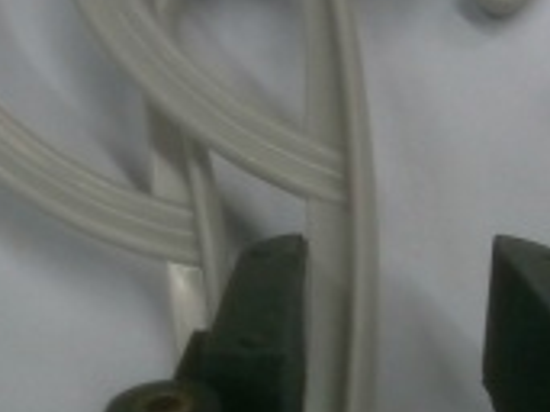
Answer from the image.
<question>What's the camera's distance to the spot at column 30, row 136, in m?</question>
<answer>0.117m</answer>
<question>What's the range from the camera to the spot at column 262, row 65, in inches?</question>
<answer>5.4in</answer>
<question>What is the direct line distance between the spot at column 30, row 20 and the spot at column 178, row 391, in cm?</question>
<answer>9.8cm</answer>
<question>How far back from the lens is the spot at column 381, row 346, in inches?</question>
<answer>4.6in</answer>
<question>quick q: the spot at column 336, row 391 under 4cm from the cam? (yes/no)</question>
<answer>No</answer>
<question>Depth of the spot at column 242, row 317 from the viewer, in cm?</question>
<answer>7.4cm</answer>
